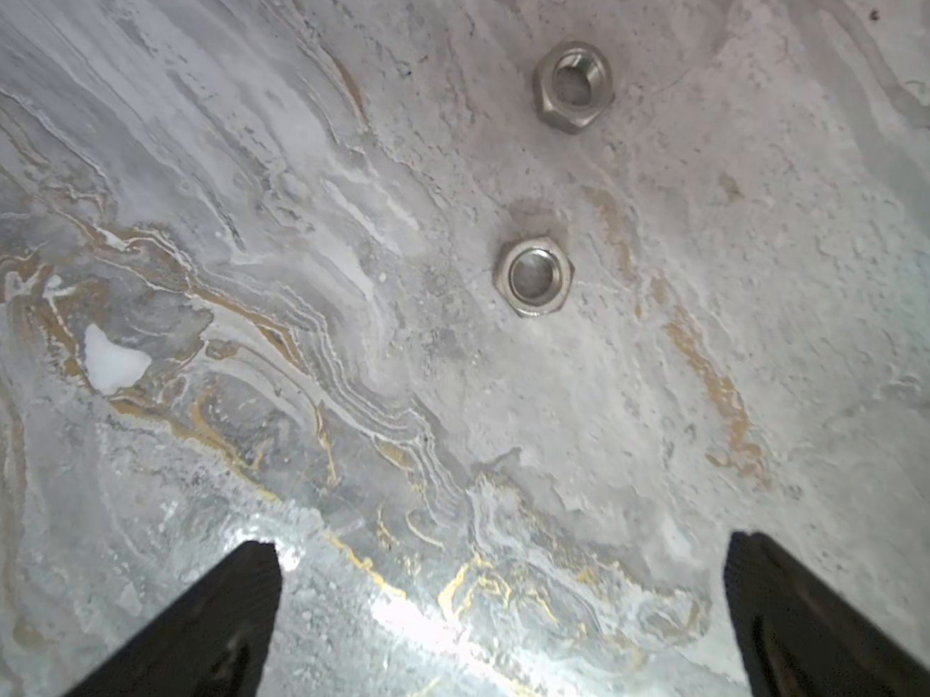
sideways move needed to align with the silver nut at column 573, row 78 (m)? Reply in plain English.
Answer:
Roughly 0.024 m to the right for the silver nut at column 573, row 78.
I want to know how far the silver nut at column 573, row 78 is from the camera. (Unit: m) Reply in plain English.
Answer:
The silver nut at column 573, row 78 sits about 0.159 m away.
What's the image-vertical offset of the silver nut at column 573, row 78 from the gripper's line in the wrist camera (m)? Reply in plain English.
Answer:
Move 0.074 m up.
